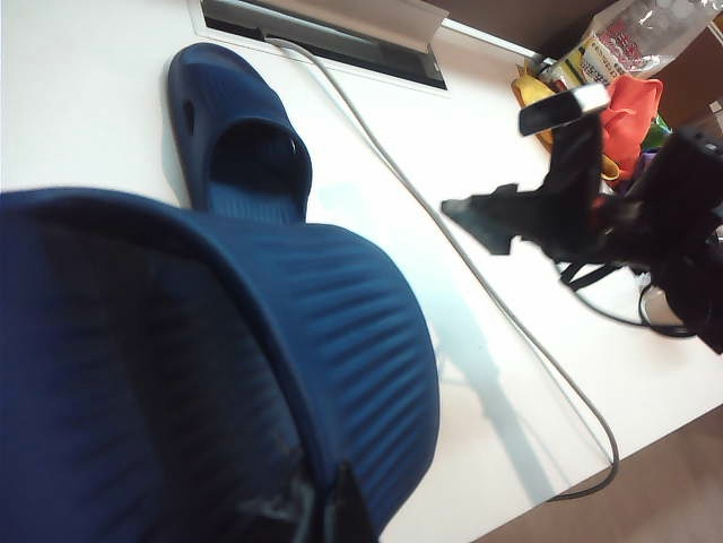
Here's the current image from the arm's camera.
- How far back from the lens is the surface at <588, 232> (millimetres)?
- Maybe 365 mm.
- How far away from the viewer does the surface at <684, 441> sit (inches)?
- I'd say 78.4 in.
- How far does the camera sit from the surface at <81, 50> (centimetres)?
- 45.9 cm or so.
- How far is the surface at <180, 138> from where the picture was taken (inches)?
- Roughly 18.3 in.
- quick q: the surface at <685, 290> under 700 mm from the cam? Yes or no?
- Yes
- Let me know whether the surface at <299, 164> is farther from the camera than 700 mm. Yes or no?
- No
